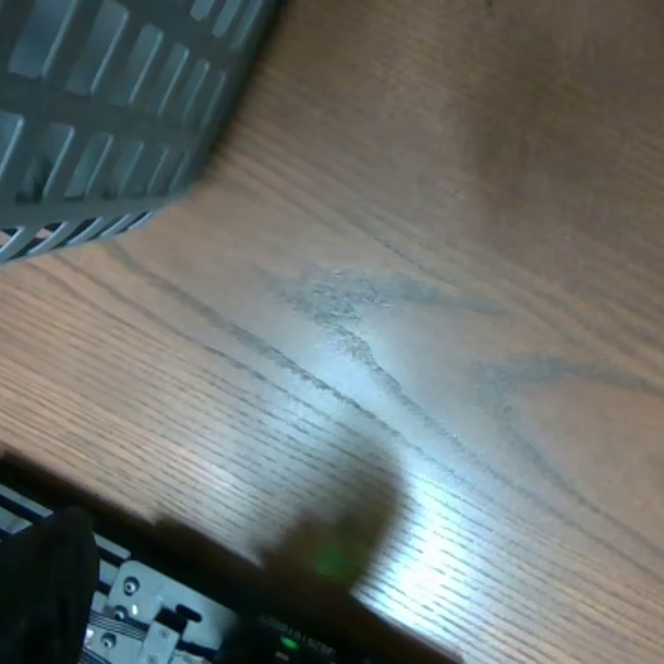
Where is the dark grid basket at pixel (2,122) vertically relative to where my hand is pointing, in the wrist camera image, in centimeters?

up by 5.3 cm

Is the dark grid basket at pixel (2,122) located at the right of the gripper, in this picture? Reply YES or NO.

NO

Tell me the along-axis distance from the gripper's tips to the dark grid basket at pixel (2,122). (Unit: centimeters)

around 9.2 cm

